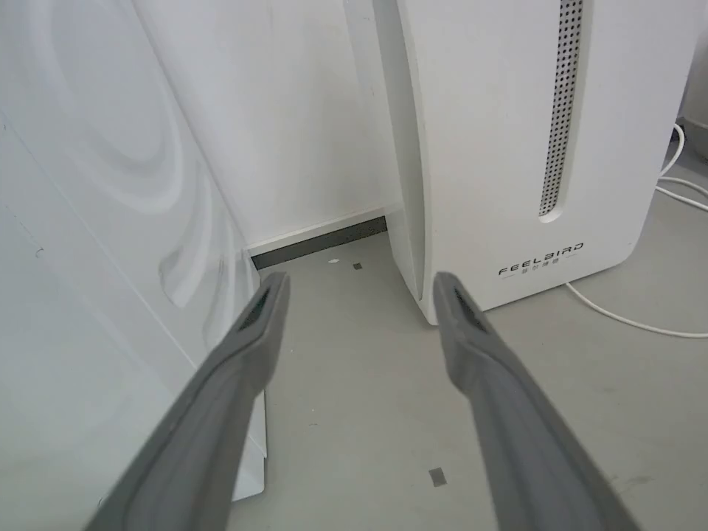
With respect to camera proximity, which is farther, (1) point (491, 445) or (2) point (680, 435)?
(2) point (680, 435)

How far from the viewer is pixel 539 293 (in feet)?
2.091

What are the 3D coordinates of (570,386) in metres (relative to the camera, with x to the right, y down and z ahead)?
(0.307, 0.171, 0.507)

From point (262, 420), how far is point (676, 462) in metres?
0.524

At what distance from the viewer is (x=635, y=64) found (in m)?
0.392

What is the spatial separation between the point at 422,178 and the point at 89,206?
353 millimetres

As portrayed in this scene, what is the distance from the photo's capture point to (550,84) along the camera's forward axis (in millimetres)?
383

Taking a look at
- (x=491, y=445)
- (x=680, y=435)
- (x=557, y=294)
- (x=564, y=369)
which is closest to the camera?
(x=491, y=445)

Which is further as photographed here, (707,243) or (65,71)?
(707,243)

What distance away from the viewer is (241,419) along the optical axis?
0.236ft

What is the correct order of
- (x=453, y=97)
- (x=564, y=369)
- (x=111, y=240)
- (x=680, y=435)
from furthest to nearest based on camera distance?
(x=564, y=369)
(x=680, y=435)
(x=453, y=97)
(x=111, y=240)

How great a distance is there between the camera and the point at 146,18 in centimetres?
56.7

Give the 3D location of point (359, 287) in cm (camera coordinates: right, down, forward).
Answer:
(1.2, 4.6, 75.4)

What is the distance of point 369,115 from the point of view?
52.5 centimetres

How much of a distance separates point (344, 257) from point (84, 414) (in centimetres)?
59.8

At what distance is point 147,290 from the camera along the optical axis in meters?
0.325

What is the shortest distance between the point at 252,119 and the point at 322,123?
0.135 meters

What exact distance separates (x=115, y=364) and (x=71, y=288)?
7.6 cm

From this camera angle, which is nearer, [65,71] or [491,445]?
[491,445]

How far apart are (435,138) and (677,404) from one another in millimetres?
466

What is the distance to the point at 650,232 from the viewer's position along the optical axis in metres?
0.687

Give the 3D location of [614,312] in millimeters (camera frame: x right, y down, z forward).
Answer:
(421, 76, 576)

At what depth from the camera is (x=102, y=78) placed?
36.3 centimetres
